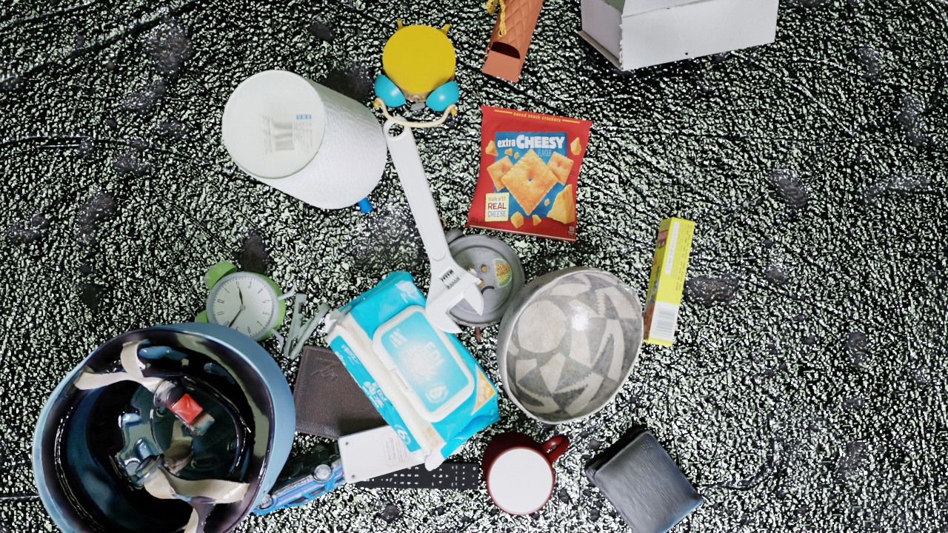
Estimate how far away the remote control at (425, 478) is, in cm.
78.3
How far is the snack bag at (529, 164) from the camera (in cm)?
79.2
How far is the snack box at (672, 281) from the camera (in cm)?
79.1
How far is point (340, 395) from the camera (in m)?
0.762
